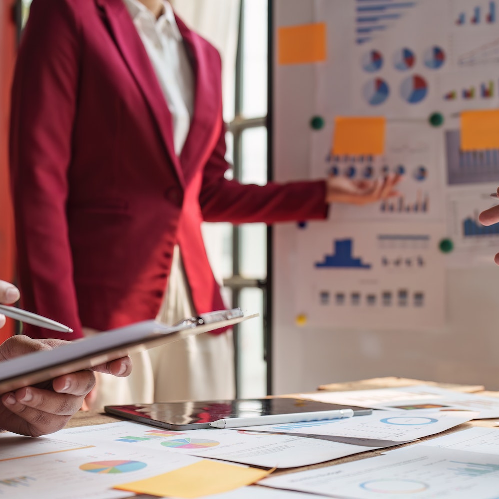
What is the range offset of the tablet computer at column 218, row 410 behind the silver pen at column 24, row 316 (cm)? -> ~20.6 centimeters.
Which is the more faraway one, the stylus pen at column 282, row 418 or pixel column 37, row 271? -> Pixel column 37, row 271.
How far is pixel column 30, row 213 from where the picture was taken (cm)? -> ~126.0 centimeters.
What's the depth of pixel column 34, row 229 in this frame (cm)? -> ~125.7 centimeters.
